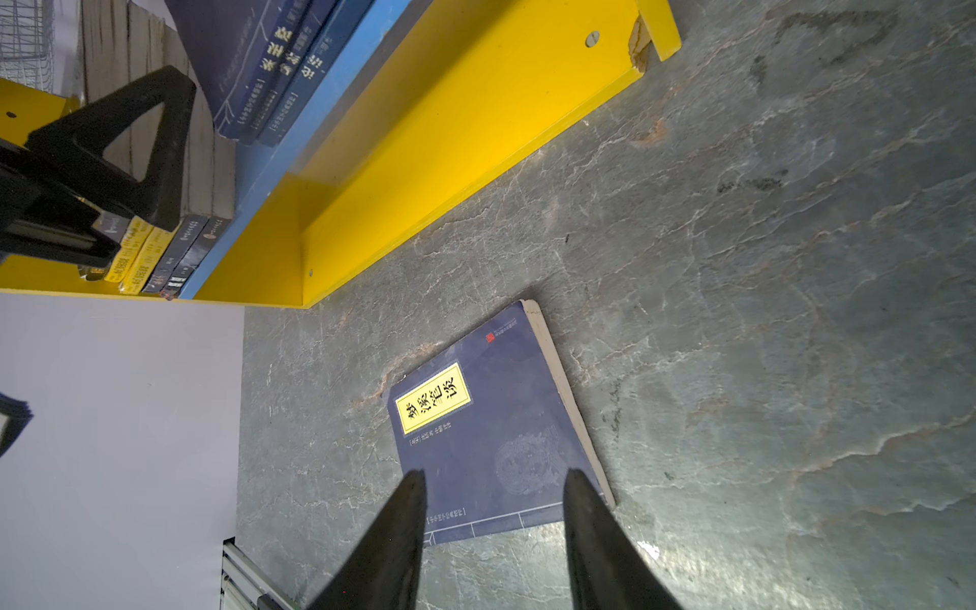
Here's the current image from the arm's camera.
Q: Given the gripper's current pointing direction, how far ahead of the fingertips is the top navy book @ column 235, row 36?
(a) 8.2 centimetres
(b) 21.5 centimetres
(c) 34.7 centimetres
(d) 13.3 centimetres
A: (d) 13.3 centimetres
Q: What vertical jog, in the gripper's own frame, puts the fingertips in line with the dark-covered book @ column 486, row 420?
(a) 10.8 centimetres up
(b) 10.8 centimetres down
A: (b) 10.8 centimetres down
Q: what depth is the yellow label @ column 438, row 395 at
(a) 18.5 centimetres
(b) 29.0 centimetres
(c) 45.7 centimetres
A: (b) 29.0 centimetres
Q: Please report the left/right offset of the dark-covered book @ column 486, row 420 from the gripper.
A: 0.3 centimetres left
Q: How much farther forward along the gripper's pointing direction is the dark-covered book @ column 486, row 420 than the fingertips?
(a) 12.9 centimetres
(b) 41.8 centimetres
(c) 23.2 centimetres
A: (a) 12.9 centimetres
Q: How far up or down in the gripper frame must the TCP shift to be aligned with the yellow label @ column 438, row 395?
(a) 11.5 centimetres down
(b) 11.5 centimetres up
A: (a) 11.5 centimetres down
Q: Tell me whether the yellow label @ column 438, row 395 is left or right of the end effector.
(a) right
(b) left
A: (b) left
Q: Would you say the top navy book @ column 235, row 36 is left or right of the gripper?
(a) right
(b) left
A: (b) left
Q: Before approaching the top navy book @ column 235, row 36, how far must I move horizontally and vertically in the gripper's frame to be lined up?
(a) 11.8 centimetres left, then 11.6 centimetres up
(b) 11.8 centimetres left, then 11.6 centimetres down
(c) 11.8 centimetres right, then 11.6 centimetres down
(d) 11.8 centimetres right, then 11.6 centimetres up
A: (a) 11.8 centimetres left, then 11.6 centimetres up
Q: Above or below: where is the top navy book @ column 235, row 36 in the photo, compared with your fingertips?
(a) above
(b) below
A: (a) above
